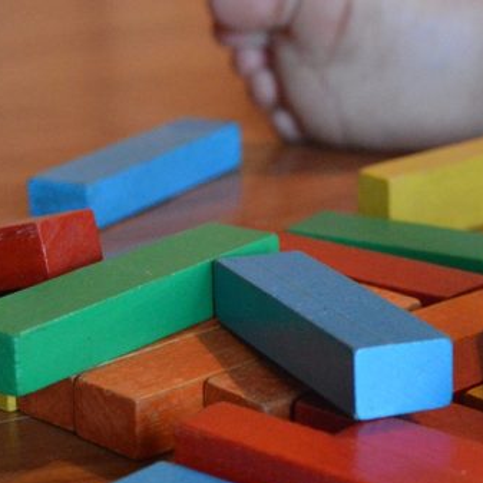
1. Tell me how wide the long blue block at <334, 334> is.
1.9 cm
2. What's the as-the-crow-flies distance from the green wooden block at <93, 310> to the long blue block at <334, 334>?
1) 2.0 cm 2) 1.2 cm 3) 5.6 cm 4) 3.3 cm
3
3. Please tell me the depth of the green wooden block at <93, 310> as seen from the camera.
1) 45.3 cm 2) 72.8 cm
1
